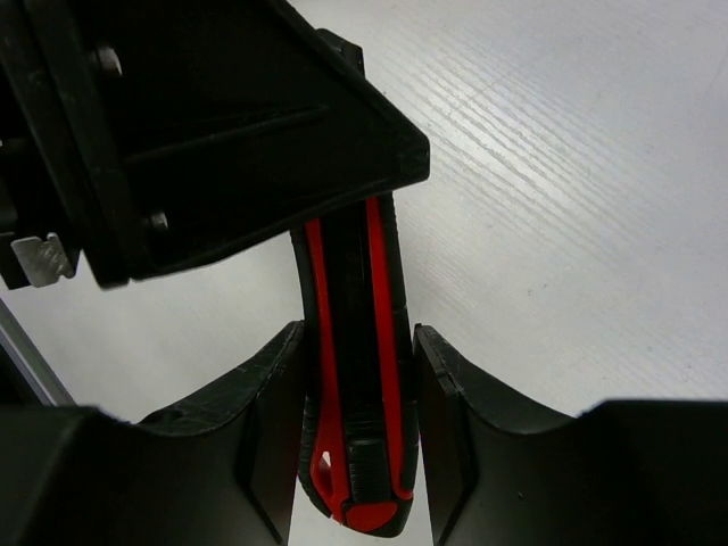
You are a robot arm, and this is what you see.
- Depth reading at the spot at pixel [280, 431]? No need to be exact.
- 10 cm
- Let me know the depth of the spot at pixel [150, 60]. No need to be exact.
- 8 cm
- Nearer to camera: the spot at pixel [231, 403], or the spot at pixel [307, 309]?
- The spot at pixel [231, 403]
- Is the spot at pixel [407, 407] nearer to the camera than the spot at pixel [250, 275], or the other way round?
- The spot at pixel [407, 407]
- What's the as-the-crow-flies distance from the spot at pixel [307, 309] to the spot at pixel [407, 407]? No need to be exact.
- 4 cm
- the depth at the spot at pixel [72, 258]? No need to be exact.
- 8 cm
